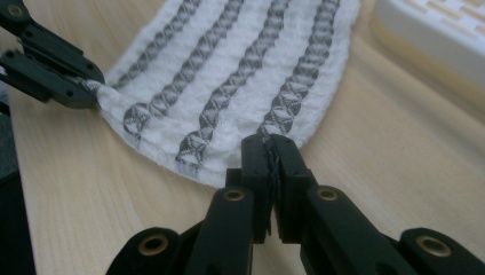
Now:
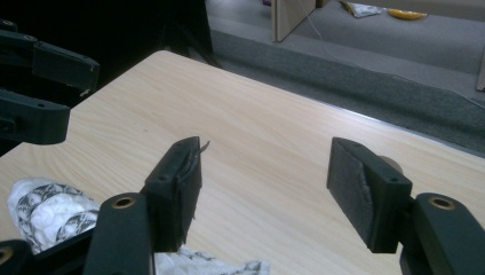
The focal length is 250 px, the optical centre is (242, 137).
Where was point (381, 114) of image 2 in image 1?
out of view
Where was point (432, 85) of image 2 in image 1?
out of view
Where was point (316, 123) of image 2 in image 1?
out of view
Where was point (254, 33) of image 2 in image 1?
out of view
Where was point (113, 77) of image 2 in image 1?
out of view
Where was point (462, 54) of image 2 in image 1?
out of view
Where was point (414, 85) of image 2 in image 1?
out of view
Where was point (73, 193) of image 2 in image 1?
moved
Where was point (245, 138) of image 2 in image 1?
out of view
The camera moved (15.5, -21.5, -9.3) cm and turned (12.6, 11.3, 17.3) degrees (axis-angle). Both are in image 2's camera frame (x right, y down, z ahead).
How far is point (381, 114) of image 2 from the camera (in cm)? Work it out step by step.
Same point in image 1: out of view, so can't triangulate
Depth ≈ 123.5 cm
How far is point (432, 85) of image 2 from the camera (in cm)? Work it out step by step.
Same point in image 1: out of view, so can't triangulate
Depth ≈ 130.5 cm
